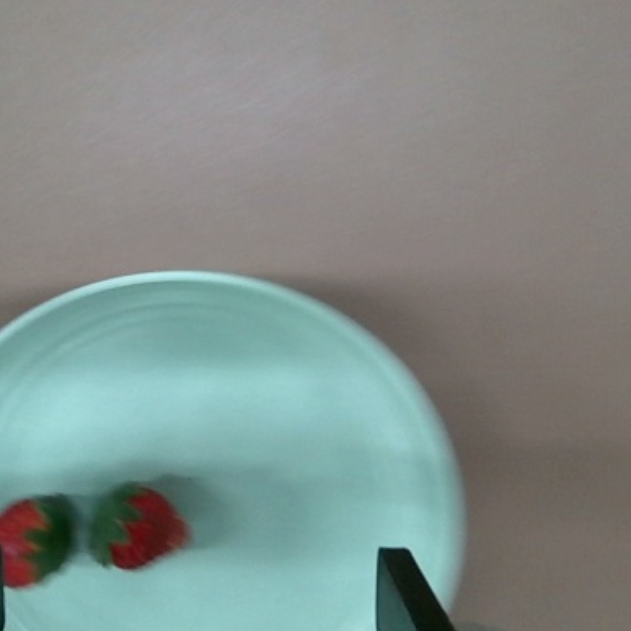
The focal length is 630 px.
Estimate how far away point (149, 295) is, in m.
0.221
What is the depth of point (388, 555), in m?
0.143
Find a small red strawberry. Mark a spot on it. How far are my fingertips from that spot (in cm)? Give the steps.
Where the fingertips would meet: at (192, 560), depth ≈ 16.4 cm
Small red strawberry: at (137, 527), depth ≈ 23.0 cm
Forward = object depth - fingertip depth = 23.0 - 16.4 = 6.6 cm
Right of the fingertips ≈ -2.4 cm
Down from the fingertips ≈ 1.3 cm
Straight-line distance = √(forward² + right² + down²) = √(6.6² + (-2.4)² + 1.3²) = 7.1 cm
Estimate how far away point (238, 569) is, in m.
0.253
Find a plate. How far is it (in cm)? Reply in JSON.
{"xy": [229, 392], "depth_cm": 24.0}
